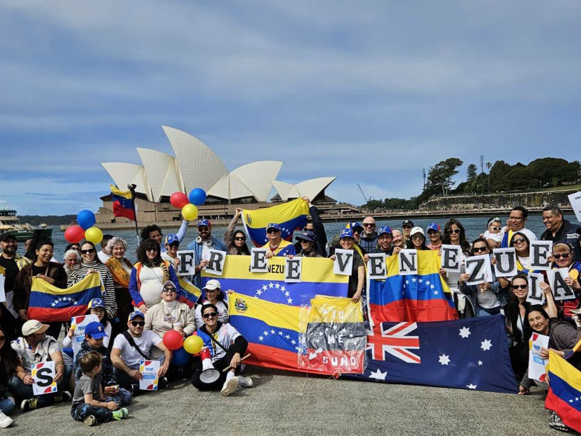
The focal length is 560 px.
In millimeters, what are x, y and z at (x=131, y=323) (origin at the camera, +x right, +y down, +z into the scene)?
(-1726, 1153, 5997)

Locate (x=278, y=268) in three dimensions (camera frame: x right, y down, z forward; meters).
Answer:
(-0.15, 0.64, 7.05)

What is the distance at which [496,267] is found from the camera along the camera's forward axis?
6.29m

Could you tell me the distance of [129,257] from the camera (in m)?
36.8

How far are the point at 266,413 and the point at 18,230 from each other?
8004 centimetres

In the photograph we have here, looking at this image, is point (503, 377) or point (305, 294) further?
point (305, 294)

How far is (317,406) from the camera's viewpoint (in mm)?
5370

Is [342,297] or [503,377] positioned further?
[342,297]

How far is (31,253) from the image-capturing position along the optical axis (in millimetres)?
6793

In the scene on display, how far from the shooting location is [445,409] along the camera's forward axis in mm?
5170

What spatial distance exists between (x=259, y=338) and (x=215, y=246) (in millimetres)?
1542

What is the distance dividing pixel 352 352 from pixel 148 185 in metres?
69.7

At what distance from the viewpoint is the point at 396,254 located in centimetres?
713

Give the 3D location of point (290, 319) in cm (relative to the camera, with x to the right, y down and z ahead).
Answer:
(0, 124, 669)

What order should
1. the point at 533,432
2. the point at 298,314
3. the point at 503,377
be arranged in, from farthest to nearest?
the point at 298,314, the point at 503,377, the point at 533,432

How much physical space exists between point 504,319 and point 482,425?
134 cm

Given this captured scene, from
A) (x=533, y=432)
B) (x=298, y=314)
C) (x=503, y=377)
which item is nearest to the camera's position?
(x=533, y=432)

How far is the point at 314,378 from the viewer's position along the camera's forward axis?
635 cm

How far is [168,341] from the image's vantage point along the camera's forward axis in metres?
5.98

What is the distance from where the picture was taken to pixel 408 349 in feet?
19.8

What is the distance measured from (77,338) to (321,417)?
9.39 ft

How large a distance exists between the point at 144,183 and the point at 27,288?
71476 millimetres
